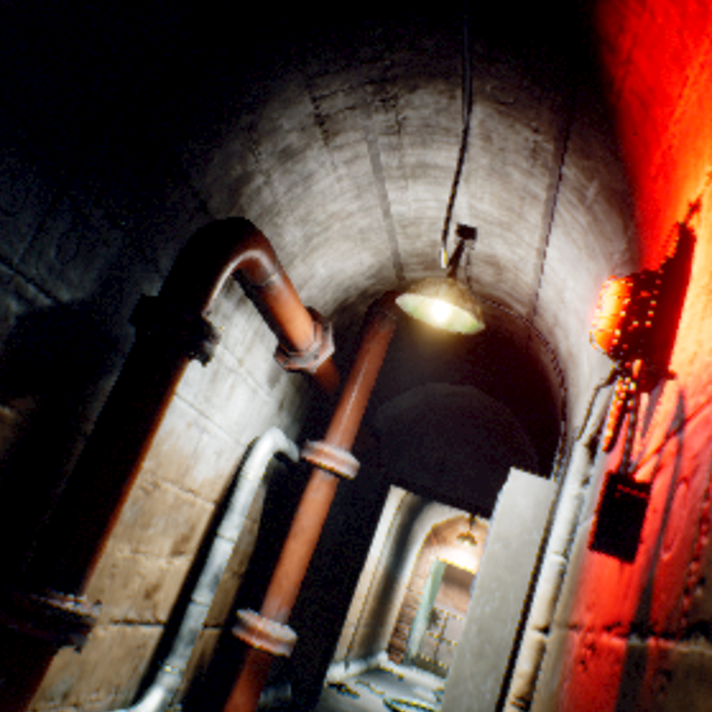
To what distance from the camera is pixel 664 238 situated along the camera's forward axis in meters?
2.33

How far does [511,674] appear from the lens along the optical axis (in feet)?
14.3

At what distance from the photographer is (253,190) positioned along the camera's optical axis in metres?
3.49

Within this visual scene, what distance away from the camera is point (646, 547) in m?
1.45

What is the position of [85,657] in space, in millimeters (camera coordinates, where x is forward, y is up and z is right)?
(3556, -1234, -1135)

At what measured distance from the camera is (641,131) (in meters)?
2.50

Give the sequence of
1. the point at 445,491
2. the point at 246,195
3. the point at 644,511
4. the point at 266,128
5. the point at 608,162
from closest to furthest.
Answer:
the point at 644,511 < the point at 608,162 < the point at 266,128 < the point at 246,195 < the point at 445,491

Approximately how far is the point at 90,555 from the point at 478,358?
4302 mm

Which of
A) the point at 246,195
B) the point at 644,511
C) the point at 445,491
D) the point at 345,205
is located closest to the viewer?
the point at 644,511

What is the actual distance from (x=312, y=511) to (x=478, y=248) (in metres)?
1.86

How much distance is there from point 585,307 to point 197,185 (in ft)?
6.39

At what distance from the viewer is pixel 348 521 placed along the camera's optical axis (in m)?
8.26

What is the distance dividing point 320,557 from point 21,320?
5665mm

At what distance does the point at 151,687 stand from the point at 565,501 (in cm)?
222

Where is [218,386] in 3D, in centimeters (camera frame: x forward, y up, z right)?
(400, -13, -67)

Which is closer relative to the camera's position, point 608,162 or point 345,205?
point 608,162

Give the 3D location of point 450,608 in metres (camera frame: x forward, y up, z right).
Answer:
(21.13, -6.09, 2.31)

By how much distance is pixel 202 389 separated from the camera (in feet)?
12.6

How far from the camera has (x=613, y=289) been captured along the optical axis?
1928 mm

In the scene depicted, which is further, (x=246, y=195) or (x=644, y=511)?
(x=246, y=195)

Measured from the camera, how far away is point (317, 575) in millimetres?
7809

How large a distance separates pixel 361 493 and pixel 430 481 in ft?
2.28
